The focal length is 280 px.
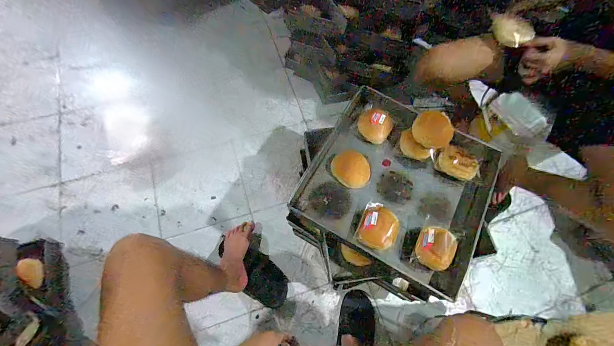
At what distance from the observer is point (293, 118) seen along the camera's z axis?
1202 millimetres

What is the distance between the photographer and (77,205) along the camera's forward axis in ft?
3.290

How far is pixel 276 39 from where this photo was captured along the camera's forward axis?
1.237 m

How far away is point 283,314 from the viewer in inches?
34.99

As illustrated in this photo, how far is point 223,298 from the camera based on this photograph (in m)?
0.877

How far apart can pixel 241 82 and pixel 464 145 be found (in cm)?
96.9

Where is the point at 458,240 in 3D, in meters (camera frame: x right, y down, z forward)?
(0.349, 0.154, 0.648)

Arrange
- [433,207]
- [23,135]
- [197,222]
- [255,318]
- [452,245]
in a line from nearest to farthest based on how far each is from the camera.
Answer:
1. [452,245]
2. [433,207]
3. [255,318]
4. [197,222]
5. [23,135]

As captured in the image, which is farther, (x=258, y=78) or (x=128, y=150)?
(x=258, y=78)

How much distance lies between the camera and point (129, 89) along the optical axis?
1371mm

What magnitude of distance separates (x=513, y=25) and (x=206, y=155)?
3.455 feet

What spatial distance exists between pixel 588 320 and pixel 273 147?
98.2 centimetres

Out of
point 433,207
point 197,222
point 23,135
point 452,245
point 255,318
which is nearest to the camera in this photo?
point 452,245

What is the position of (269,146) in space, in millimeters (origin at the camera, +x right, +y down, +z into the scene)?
(-151, -106, 1142)

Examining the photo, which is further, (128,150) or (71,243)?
(128,150)

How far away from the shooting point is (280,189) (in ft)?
3.467

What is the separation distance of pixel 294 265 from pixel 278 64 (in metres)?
0.857

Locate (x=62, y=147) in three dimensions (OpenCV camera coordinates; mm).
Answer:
(-951, -99, 1095)

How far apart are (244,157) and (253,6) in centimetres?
66.3

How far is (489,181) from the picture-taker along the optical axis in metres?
0.725

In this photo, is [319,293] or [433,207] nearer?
[433,207]

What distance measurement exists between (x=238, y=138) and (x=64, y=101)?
0.843 m

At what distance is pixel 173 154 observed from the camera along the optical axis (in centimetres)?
109.1
